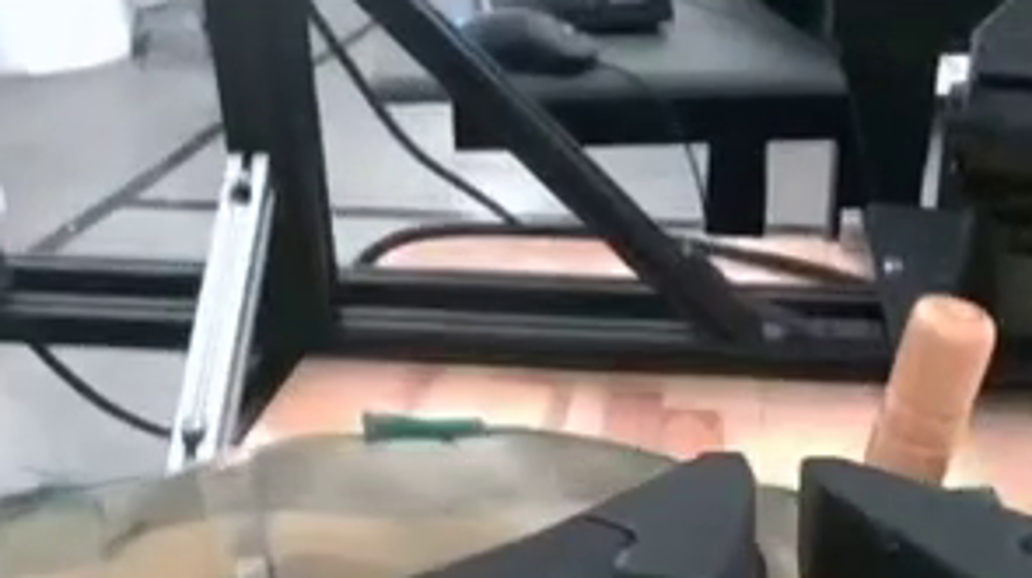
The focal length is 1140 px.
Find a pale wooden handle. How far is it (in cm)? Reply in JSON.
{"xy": [928, 394], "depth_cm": 21.9}
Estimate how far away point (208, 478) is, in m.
0.240
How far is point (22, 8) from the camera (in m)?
3.736
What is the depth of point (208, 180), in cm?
312.3
